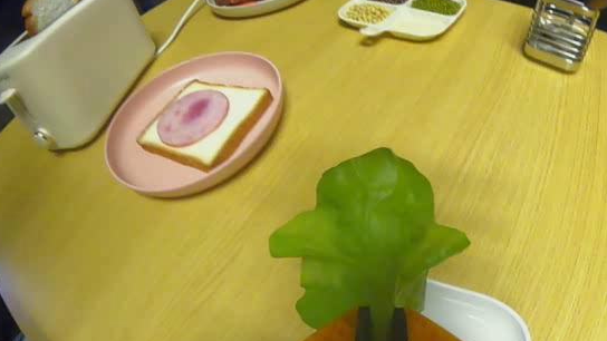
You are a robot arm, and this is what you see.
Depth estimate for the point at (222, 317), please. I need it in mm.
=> The camera is 235 mm from the point at (222, 317).
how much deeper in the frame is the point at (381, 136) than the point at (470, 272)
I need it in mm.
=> Looks like 98 mm.
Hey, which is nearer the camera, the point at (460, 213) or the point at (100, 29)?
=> The point at (460, 213) is closer to the camera.
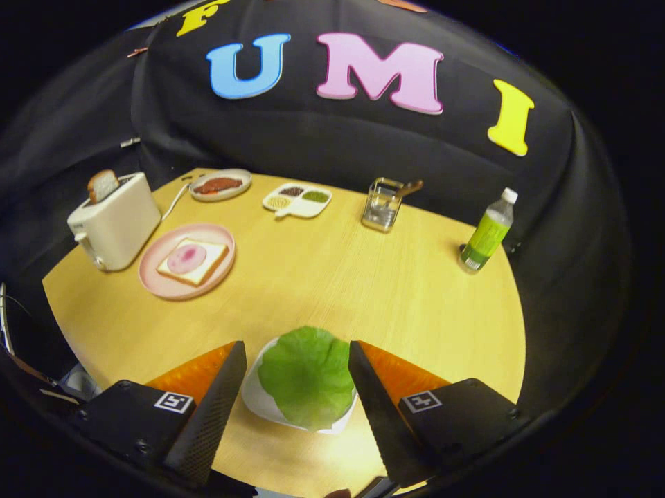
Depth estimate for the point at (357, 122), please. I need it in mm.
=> The camera is 535 mm from the point at (357, 122).
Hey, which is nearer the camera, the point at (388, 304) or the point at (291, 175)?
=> The point at (388, 304) is closer to the camera.
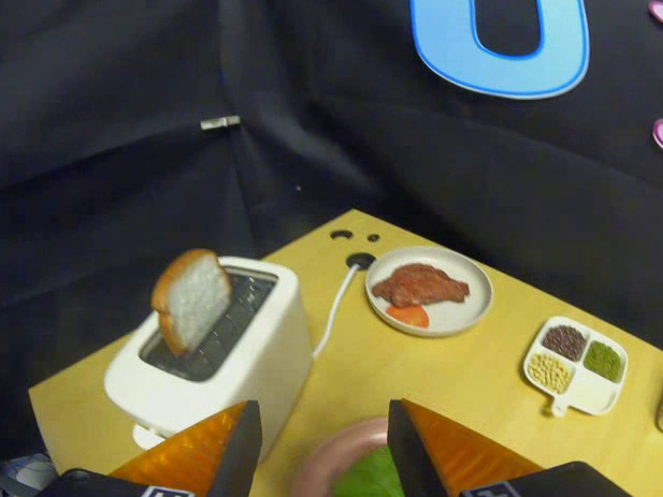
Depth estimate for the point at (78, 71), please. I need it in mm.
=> The camera is 506 mm from the point at (78, 71).
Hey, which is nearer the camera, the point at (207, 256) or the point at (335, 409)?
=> The point at (207, 256) is closer to the camera.
